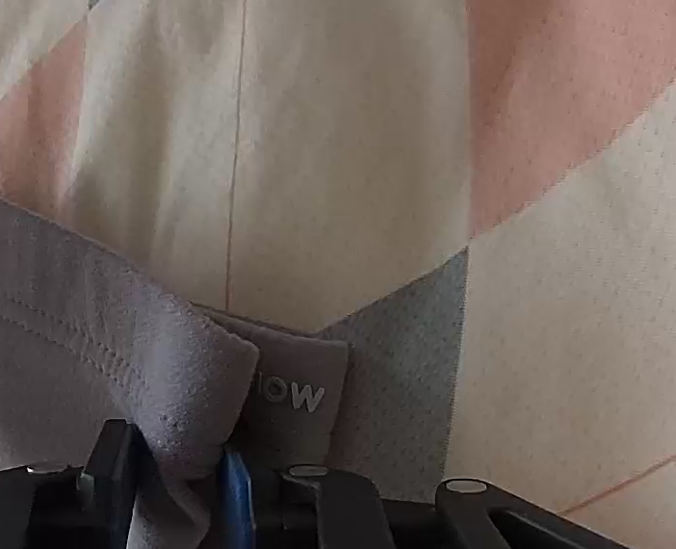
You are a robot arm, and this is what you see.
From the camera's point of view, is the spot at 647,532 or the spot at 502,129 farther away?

The spot at 502,129.

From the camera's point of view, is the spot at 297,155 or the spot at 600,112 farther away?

The spot at 297,155.

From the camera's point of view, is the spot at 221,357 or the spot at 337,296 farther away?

The spot at 337,296.

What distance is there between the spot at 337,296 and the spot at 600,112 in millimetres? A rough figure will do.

Around 72 mm, point to point.

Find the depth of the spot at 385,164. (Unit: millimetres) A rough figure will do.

Its depth is about 167 mm.

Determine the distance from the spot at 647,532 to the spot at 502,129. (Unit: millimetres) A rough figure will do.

Roughly 90 mm.

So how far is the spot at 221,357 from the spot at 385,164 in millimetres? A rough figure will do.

roughly 64 mm

